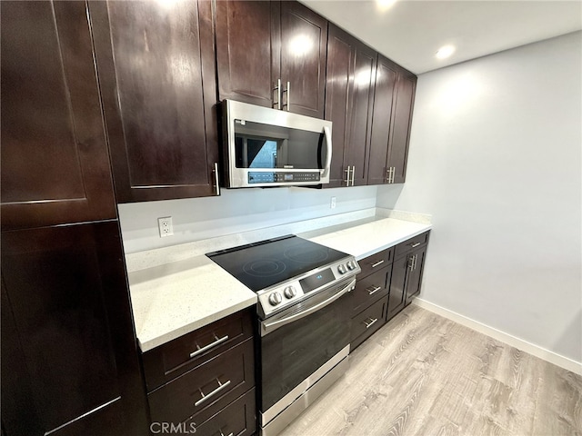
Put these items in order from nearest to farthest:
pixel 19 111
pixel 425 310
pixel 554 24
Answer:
pixel 19 111, pixel 554 24, pixel 425 310

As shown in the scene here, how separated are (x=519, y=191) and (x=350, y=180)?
138 cm

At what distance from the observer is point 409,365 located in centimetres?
181

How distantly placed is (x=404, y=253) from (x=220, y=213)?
66.1 inches

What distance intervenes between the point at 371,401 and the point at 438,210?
1.81m

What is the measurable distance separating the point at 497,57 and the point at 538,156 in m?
0.86

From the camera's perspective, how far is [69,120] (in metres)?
0.59

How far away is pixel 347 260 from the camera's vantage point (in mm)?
1442

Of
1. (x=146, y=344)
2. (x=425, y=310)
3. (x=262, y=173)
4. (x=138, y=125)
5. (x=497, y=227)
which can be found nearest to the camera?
(x=146, y=344)

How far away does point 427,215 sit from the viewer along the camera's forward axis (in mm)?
2373

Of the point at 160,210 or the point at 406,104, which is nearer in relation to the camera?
the point at 160,210

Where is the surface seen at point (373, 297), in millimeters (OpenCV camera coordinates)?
(682, 660, 1868)

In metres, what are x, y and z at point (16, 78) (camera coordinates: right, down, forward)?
(-0.63, -0.32, 0.52)

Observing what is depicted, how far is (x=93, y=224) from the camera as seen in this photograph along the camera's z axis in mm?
648

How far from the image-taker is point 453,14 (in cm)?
133

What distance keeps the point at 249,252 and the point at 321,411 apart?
1134 millimetres

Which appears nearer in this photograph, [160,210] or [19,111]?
[19,111]

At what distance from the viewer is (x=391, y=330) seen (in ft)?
7.19

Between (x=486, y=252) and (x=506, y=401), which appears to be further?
(x=486, y=252)

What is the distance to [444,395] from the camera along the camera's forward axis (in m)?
1.58

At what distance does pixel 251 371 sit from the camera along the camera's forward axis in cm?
111

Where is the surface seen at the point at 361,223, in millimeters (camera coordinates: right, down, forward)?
(751, 63, 2400)

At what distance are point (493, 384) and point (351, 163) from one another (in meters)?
1.95
